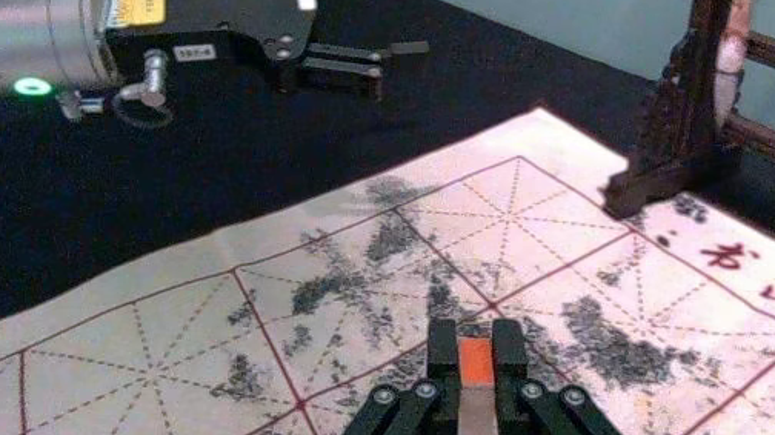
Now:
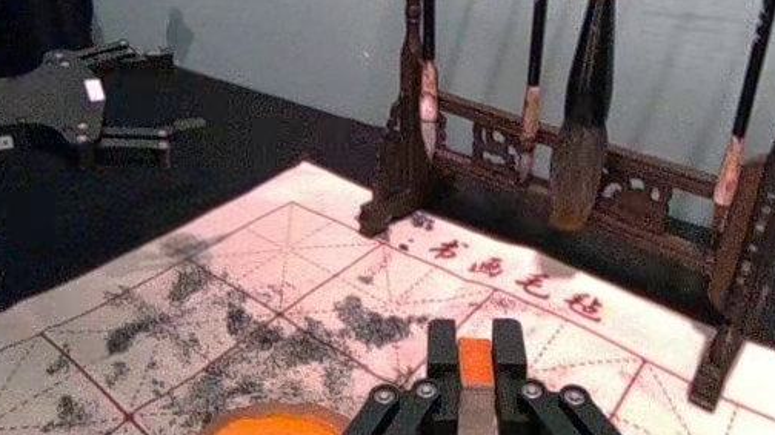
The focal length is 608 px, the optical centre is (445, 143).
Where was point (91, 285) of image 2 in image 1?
[290, 221]
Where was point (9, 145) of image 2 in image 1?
[211, 55]
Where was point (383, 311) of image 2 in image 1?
[631, 331]
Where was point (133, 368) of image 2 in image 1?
[315, 338]
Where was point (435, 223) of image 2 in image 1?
[709, 214]
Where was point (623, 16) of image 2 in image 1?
out of view
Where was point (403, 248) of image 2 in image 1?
[662, 242]
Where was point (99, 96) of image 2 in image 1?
[310, 5]
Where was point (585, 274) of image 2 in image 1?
out of view
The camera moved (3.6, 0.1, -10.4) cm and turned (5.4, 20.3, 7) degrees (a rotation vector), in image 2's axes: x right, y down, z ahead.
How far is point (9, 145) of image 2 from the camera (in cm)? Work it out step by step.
In image 1: (211, 55)
Lens distortion: small
Without the rotation = (211, 55) rotated by (-5.4, -20.3, -7) degrees = (-95, 150)
Shift in x = -95 − 9 = -104 px
Pixels from centre = -95 − 445 = -540 px
Depth = (focal length × move right − pixels from centre × move ahead) / shift = (608 × 3.6 − (-540) × (-10.4)) / (-104) = (2188.8 − 5616) / (-104) = -3427.2 / (-104) = 33.0 cm
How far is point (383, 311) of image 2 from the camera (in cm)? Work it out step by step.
In image 1: (631, 331)
Lens distortion: small
Without the rotation = (631, 331) rotated by (-5.4, -20.3, -7) degrees = (437, 374)
Shift in y = 374 − 311 = 63 px
Pixels from centre = 374 − 143 = 231 px
Depth = (focal length × move down − pixels from centre × move ahead) / shift = (608 × 0.1 − 231 × (-10.4)) / 63 = (60.8 − (-2402.4)) / 63 = 2463.2 / 63 = 39.1 cm
